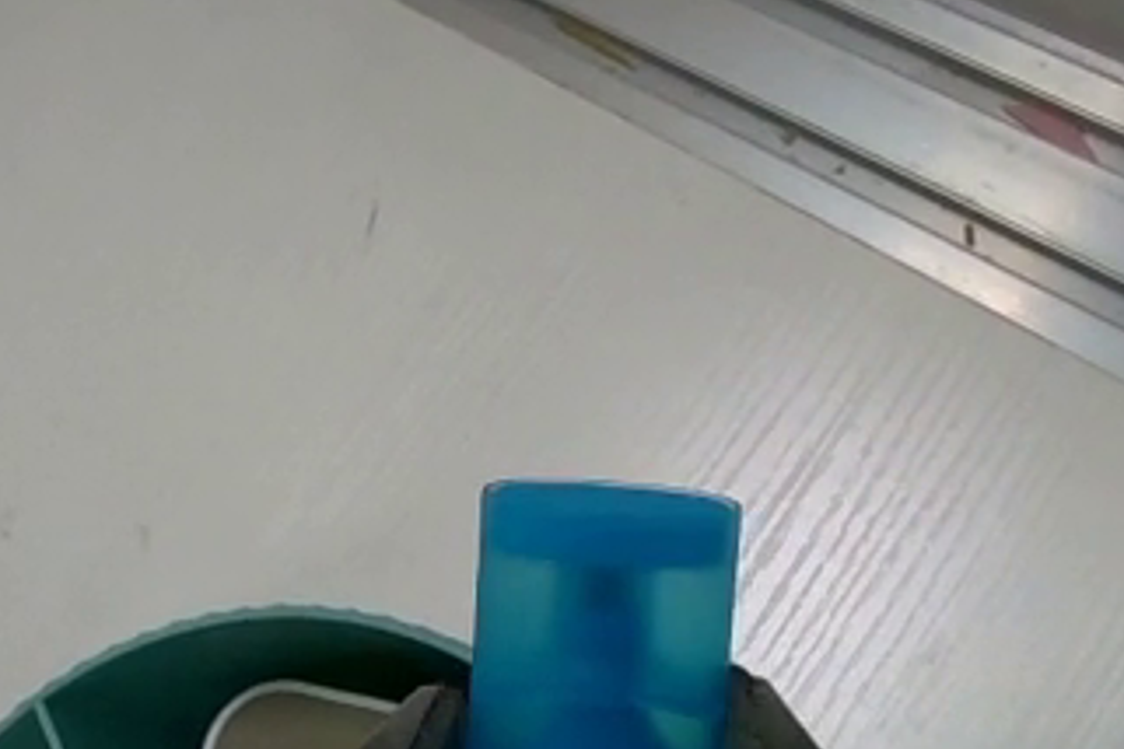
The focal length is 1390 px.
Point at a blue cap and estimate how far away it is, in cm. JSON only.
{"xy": [607, 579], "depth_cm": 12.8}
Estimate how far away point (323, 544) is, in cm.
31.0
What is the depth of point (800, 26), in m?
0.331
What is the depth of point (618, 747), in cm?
12.9
